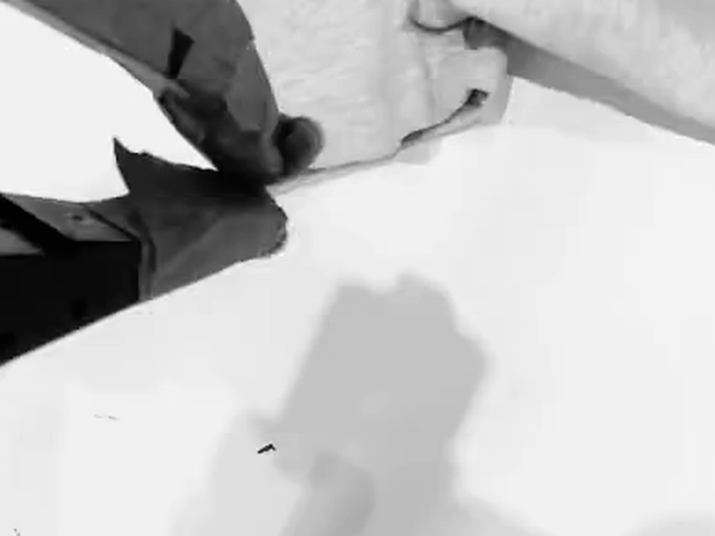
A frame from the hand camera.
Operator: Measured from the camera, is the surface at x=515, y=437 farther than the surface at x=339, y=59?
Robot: no
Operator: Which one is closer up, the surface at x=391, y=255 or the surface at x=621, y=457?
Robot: surface at x=621, y=457
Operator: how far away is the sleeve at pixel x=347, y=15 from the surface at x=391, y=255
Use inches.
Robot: 2.2
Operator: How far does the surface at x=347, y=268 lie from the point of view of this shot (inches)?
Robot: 6.4
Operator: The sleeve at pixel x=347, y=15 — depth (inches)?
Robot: 6.6
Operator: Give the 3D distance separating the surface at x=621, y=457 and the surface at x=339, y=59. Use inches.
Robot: 4.0
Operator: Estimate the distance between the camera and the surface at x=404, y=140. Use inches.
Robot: 6.3
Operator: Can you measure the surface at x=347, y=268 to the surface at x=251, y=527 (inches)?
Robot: 2.5
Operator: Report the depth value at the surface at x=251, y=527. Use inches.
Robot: 6.5
